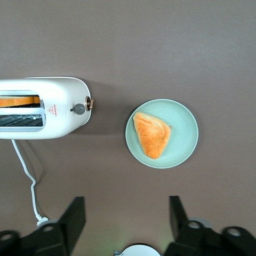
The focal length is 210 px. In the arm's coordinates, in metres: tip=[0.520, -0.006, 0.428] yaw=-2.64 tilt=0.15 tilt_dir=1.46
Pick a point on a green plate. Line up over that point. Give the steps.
Green plate: pixel (184, 114)
Spot straight below the gripper: (151, 109)
Error right in the picture ≈ 0.090 m
Error up in the picture ≈ -0.014 m
Picture right, in the arm's axes = (cos(yaw), sin(yaw)) = (cos(-2.64), sin(-2.64)) = (-0.877, -0.481)
Picture up, in the arm's axes = (-sin(yaw), cos(yaw)) = (0.481, -0.877)
Move = error right × picture right + error up × picture up = 0.090 × (-0.877, -0.481) + (-0.014) × (0.481, -0.877) = (-0.086, -0.031) m
New position = tip + move = (0.520, -0.006) + (-0.086, -0.031) = (0.434, -0.037) m
Distance to move = √((-0.086)² + (-0.031)²) = 0.091 m
Lined up already (within 0.02 m)? 0.091 ≥ 0.02, so no
